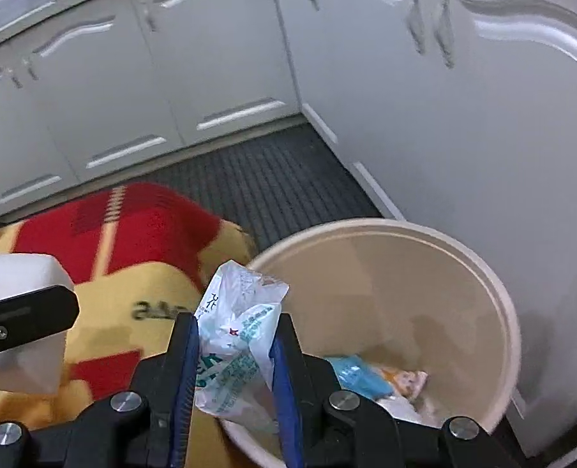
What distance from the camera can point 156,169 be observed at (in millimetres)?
1463

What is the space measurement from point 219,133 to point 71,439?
146.7 centimetres

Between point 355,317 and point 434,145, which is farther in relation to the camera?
point 434,145

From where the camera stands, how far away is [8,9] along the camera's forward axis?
4.156ft

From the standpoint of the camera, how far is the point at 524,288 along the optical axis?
1.512ft

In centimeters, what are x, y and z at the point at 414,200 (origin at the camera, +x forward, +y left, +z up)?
(76.2, -25.4, 6.5)

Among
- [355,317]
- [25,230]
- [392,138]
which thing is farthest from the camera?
[392,138]

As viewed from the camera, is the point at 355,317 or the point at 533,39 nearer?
the point at 533,39

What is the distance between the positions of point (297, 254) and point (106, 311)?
0.650 ft

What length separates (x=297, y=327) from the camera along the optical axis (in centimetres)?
45.0

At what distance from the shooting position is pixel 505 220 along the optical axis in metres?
0.474

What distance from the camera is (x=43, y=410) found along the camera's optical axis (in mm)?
211

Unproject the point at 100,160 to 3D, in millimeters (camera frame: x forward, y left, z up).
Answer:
(1375, 717, 287)

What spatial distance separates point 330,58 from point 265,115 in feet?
1.802

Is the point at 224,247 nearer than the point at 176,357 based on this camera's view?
No

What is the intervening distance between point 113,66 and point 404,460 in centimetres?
140.8

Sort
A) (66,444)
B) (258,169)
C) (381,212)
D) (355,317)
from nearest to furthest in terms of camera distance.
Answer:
1. (66,444)
2. (355,317)
3. (381,212)
4. (258,169)

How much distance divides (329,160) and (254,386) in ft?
3.934

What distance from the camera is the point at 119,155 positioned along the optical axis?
1.384 m

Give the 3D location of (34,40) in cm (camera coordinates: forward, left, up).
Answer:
(100.9, 83.5, 66.7)

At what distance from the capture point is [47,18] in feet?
3.222

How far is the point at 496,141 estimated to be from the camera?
0.443m

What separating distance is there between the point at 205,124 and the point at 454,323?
1245 mm
